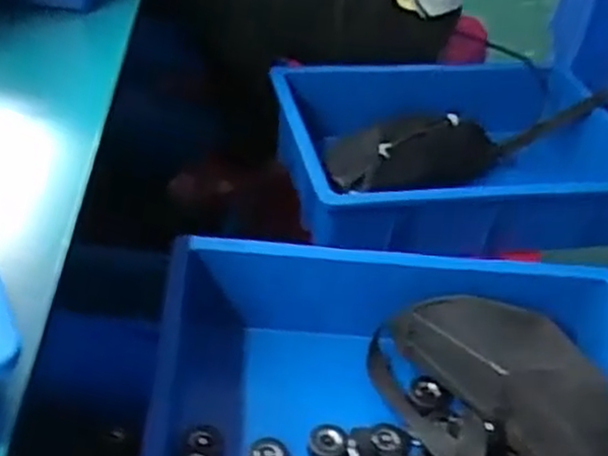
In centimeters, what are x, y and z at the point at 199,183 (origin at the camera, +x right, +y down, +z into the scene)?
(-17.2, -7.2, 126.8)

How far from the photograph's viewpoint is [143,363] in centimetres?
106.6

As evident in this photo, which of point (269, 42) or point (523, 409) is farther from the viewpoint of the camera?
point (269, 42)

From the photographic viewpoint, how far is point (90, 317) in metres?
1.002

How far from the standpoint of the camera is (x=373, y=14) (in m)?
1.159

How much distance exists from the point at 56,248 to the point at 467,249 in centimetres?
60.1

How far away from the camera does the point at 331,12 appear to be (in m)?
1.157

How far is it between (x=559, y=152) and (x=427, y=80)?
23.5cm

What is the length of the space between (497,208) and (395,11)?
365 millimetres

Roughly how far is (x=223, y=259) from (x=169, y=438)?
177 millimetres

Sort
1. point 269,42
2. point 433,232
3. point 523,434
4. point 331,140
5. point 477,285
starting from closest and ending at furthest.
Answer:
1. point 523,434
2. point 477,285
3. point 433,232
4. point 331,140
5. point 269,42

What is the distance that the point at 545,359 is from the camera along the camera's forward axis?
705 mm

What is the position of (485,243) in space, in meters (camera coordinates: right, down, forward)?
(0.227, 0.020, 1.006)

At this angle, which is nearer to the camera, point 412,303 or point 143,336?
point 412,303

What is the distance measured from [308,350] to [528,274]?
0.230 meters

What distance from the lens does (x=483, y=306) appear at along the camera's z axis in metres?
0.759

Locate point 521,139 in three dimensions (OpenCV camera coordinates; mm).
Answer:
(304, -123, 1138)

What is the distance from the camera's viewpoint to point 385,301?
0.785 metres

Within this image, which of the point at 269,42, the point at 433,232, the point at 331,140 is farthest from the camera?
the point at 269,42

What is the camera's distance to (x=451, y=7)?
1197 millimetres

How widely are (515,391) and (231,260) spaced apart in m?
0.282

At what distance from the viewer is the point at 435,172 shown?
1132 mm
